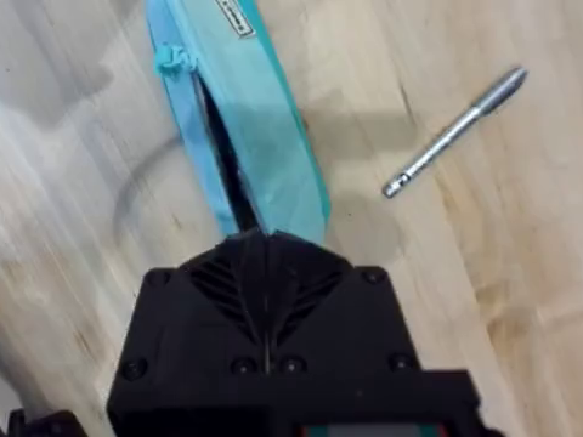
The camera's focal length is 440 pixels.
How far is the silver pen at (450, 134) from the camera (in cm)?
33.6
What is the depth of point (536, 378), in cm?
41.5
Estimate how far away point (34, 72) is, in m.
0.344
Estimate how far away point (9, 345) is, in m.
0.396
